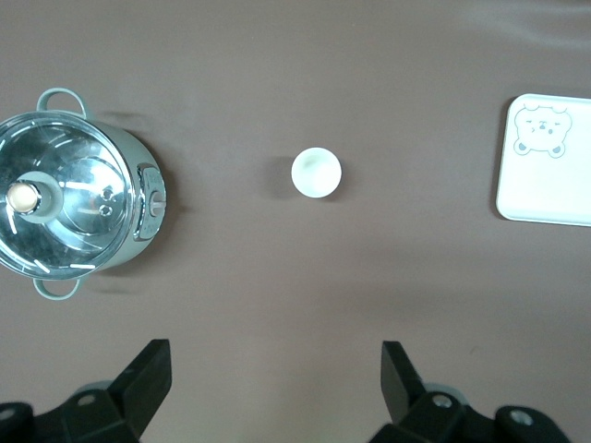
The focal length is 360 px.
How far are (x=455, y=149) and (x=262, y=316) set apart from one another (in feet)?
1.512

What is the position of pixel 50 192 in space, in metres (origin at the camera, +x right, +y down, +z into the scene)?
(-0.330, -0.044, 0.472)

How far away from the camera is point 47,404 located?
2.216 feet

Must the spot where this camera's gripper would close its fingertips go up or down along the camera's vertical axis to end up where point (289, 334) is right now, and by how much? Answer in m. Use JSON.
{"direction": "down", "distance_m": 0.141}

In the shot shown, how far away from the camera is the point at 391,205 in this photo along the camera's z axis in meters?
0.645

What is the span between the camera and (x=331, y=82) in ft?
2.051

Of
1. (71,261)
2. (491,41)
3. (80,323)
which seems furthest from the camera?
(80,323)

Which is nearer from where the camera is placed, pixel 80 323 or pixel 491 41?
pixel 491 41

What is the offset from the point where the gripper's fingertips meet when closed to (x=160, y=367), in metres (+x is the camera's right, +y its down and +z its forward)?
(-0.045, -0.006, -0.023)

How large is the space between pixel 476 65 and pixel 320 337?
1.837ft

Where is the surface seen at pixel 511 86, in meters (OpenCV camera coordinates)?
(0.376, -0.246, 0.627)

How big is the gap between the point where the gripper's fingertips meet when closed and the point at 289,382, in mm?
561

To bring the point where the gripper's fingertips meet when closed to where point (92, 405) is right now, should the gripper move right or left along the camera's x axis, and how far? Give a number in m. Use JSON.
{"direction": "left", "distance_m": 0.049}

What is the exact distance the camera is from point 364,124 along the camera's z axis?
0.632m

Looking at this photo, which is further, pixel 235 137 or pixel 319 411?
pixel 319 411

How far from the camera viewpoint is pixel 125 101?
626mm

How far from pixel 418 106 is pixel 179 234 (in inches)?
19.08

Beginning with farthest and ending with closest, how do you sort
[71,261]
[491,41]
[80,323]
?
1. [80,323]
2. [491,41]
3. [71,261]

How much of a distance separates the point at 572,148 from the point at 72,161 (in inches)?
33.60

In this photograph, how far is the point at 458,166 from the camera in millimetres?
639

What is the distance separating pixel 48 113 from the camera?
48.7 centimetres

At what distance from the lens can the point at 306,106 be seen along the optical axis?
629 millimetres

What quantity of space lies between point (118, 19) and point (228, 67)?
0.206 m

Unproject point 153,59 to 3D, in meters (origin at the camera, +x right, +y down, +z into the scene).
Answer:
(-0.253, -0.290, 0.620)

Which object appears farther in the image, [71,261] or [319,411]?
[319,411]

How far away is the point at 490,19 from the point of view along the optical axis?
61.7 centimetres

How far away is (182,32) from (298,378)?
0.659m
